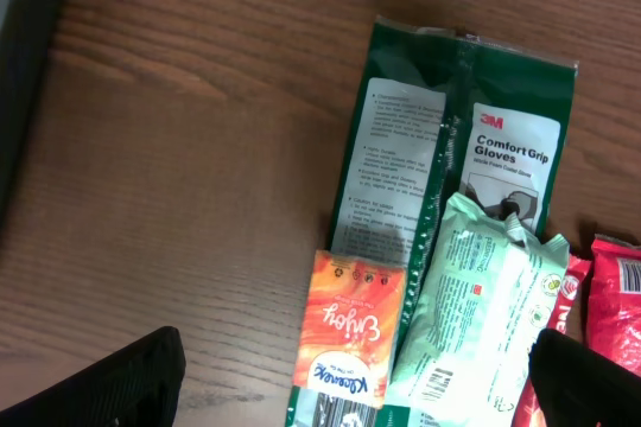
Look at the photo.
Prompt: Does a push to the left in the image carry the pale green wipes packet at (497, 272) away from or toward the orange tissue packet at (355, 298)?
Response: Toward.

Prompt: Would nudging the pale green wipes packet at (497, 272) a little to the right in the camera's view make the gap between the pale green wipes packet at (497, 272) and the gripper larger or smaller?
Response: Larger.

